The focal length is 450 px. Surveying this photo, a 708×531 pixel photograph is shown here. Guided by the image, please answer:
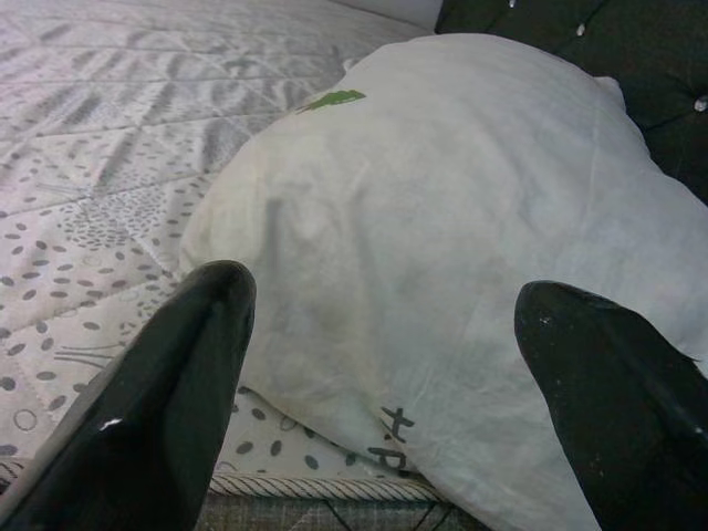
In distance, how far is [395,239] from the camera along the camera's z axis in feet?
0.743

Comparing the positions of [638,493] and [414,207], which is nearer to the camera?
[638,493]

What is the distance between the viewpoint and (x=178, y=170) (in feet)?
1.383

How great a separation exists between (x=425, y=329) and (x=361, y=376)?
4.3cm

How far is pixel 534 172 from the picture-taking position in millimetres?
245

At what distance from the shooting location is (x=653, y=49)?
23.74 inches

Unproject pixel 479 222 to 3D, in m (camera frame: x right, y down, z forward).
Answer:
(0.059, -0.020, 0.225)

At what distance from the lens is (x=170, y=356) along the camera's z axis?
6.3cm

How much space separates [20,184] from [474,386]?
364 millimetres

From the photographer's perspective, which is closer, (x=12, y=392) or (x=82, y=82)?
(x=12, y=392)

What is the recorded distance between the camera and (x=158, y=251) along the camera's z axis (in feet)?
1.090

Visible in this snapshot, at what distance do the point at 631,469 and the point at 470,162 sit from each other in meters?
0.201

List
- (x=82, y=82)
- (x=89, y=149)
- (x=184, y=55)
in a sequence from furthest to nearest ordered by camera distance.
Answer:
(x=184, y=55)
(x=82, y=82)
(x=89, y=149)

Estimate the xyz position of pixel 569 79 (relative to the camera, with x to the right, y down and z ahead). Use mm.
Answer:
(171, -153, 372)

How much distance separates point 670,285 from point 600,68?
0.615m

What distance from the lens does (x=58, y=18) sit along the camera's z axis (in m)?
0.621

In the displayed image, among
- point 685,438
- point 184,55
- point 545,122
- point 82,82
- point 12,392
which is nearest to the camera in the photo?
point 685,438

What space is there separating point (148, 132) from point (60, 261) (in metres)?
0.211

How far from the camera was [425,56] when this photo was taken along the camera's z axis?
358mm

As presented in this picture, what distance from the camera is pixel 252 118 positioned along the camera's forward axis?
0.556 metres

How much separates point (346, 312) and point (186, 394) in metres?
0.166

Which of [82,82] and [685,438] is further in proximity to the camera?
[82,82]

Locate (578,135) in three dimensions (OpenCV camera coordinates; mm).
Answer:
(135, -80, 282)
